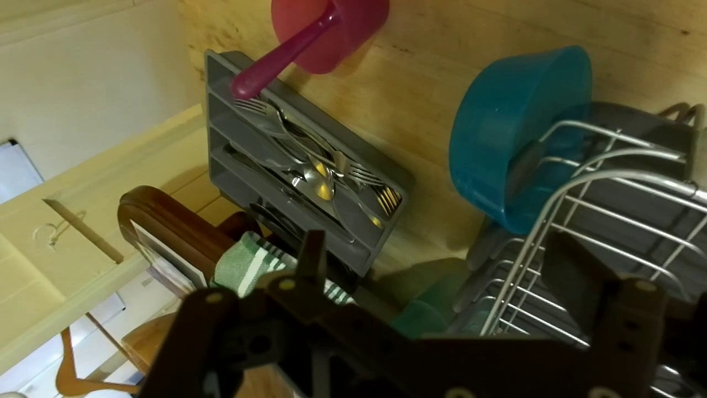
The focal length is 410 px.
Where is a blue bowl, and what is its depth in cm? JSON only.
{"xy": [531, 89], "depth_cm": 22.3}
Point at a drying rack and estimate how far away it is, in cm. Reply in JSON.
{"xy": [629, 210], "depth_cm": 31.0}
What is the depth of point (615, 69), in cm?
29.0
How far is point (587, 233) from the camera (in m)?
0.339
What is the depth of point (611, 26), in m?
0.277
